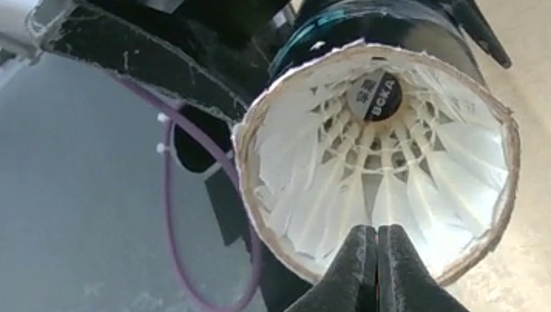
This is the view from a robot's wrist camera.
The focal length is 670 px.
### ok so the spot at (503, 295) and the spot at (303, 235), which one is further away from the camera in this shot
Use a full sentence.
Comparing the spot at (303, 235) and the spot at (503, 295), the more distant object is the spot at (503, 295).

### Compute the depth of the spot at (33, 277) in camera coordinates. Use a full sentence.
The spot at (33, 277) has a depth from the camera of 70.2 centimetres.

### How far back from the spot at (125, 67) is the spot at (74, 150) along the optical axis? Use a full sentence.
With the spot at (125, 67) set to zero depth, the spot at (74, 150) sits at 49.7 centimetres.

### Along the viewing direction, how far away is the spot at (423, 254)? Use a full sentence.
In this image, the depth of the spot at (423, 254) is roughly 17.0 centimetres.

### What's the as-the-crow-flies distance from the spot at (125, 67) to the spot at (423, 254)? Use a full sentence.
In the real scene, the spot at (125, 67) and the spot at (423, 254) are separated by 11.3 centimetres, point to point.

